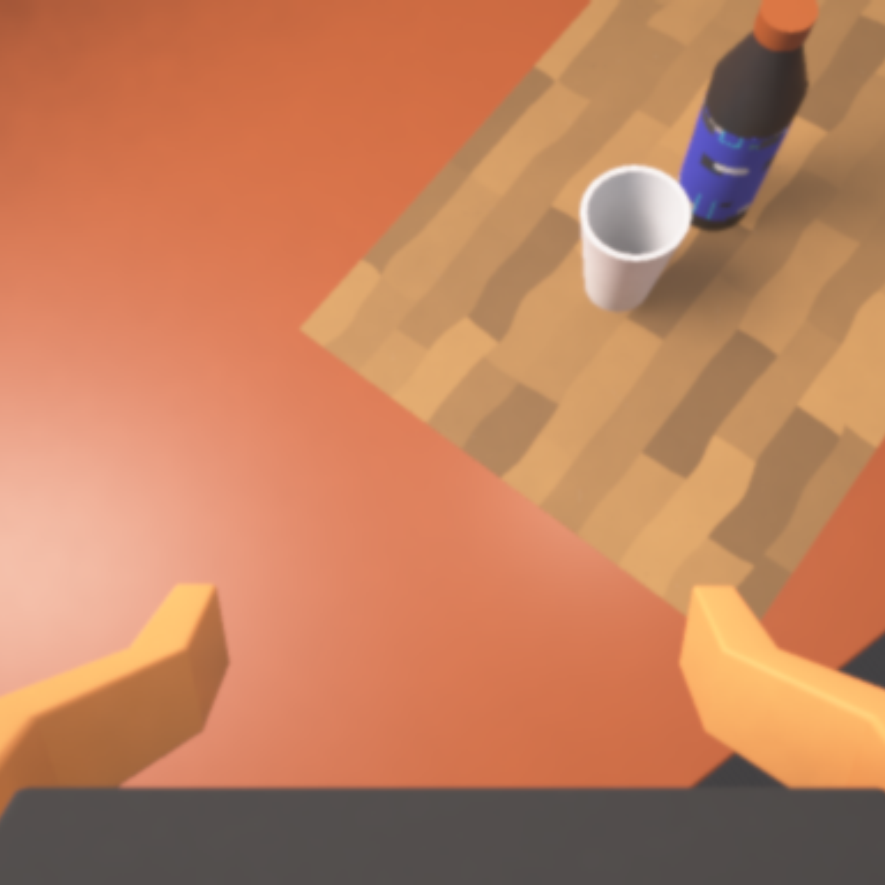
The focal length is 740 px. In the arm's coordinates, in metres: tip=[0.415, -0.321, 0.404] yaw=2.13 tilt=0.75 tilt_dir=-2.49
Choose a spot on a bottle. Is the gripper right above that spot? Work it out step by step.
Bottle: pixel (747, 114)
Where the gripper would land, going straight down: (502, 652)
Gap right in the picture ≈ 0.150 m
Gap up in the picture ≈ 0.304 m
Picture right, in the arm's axes = (cos(yaw), sin(yaw)) = (cos(2.13), sin(2.13)) = (-0.531, 0.848)
Picture up, in the arm's axes = (-sin(yaw), cos(yaw)) = (-0.848, -0.531)
Move = gap right × picture right + gap up × picture up = 0.150 × (-0.531, 0.848) + 0.304 × (-0.848, -0.531) = (-0.337, -0.034) m
Target = tip + move = (0.415, -0.321) + (-0.337, -0.034) = (0.078, -0.355) m
Distance to move = √((-0.337)² + (-0.034)²) = 0.339 m
Lined up (within 0.02 m)? 0.339 ≥ 0.02, so no
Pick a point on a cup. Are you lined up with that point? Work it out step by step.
Cup: pixel (630, 227)
Where the gripper would land, going straight down: (502, 652)
Gap right in the picture ≈ 0.092 m
Gap up in the picture ≈ 0.283 m
Picture right, in the arm's axes = (cos(yaw), sin(yaw)) = (cos(2.13), sin(2.13)) = (-0.531, 0.848)
Picture up, in the arm's axes = (-sin(yaw), cos(yaw)) = (-0.848, -0.531)
Move = gap right × picture right + gap up × picture up = 0.092 × (-0.531, 0.848) + 0.283 × (-0.848, -0.531) = (-0.289, -0.072) m
Target = tip + move = (0.415, -0.321) + (-0.289, -0.072) = (0.126, -0.393) m
Distance to move = √((-0.289)² + (-0.072)²) = 0.298 m
Lined up (within 0.02 m)? 0.298 ≥ 0.02, so no
